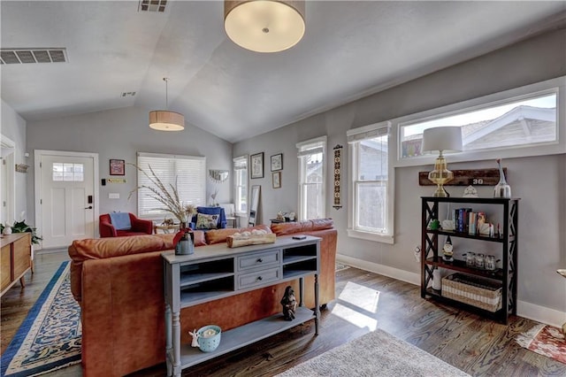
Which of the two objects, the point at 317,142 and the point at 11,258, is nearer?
the point at 11,258

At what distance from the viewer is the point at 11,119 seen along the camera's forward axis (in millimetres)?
4441

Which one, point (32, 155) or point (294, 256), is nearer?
point (294, 256)

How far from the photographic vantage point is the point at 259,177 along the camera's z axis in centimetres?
682

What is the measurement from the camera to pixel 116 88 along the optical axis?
198 inches

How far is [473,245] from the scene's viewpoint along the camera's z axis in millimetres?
3080

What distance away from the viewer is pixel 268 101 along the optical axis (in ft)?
16.7

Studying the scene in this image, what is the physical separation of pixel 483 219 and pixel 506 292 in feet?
2.28

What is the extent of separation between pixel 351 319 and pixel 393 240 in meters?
1.59

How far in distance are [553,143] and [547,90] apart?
502mm

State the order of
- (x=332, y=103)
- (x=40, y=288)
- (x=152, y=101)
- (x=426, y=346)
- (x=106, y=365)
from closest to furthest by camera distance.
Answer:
(x=106, y=365), (x=426, y=346), (x=40, y=288), (x=332, y=103), (x=152, y=101)

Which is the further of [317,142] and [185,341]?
[317,142]

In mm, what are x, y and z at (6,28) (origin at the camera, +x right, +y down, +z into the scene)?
(-2472, -1428, 2432)

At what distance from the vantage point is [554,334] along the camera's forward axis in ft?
7.79

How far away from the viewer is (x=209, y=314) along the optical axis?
2.12 metres

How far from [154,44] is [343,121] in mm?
3029

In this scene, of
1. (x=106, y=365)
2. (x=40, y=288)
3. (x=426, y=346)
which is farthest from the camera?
(x=40, y=288)

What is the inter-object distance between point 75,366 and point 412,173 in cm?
394

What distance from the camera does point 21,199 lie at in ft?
16.4

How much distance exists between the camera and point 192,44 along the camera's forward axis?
12.5 feet

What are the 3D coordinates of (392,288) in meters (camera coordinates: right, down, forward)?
(1.38, 1.27, 3.43)

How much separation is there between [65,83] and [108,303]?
12.9ft

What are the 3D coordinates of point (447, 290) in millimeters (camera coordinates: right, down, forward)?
(1803, 1123, 2988)
